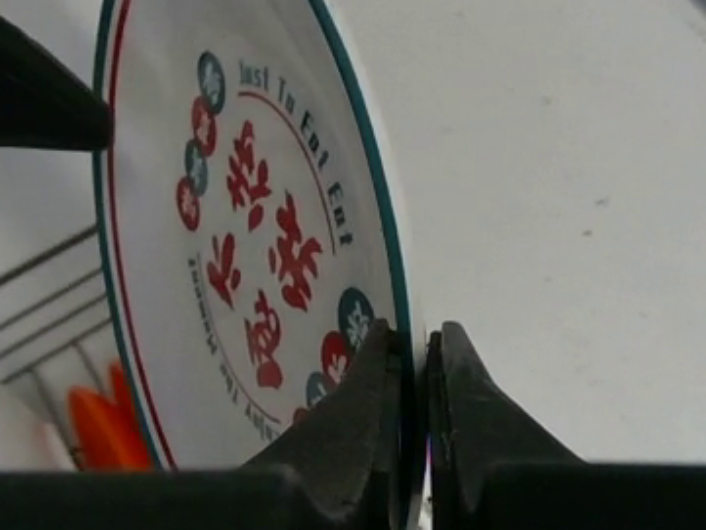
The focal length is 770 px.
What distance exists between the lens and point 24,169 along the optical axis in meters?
0.55

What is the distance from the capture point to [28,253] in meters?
0.54

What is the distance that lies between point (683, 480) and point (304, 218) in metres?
0.16

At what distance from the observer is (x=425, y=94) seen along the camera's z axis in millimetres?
565

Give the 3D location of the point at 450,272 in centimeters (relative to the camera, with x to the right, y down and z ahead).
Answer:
(6.9, 0.6, 53.6)

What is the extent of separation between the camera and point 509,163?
1.819 ft

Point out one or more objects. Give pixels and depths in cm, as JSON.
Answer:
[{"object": "white plate", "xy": [247, 270], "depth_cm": 21.5}]

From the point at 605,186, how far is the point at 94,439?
37.8 centimetres

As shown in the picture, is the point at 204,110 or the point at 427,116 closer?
the point at 204,110

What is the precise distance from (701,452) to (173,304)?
40.8 cm

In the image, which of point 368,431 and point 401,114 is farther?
point 401,114

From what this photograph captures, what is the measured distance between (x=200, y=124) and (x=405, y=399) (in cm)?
11.9

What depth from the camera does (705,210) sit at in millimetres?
547

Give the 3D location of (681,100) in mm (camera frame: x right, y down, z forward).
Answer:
(255, -127, 567)

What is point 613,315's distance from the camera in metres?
0.53

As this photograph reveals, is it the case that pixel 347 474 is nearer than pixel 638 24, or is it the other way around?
pixel 347 474

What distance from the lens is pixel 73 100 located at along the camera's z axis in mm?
202

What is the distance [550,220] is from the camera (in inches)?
21.47
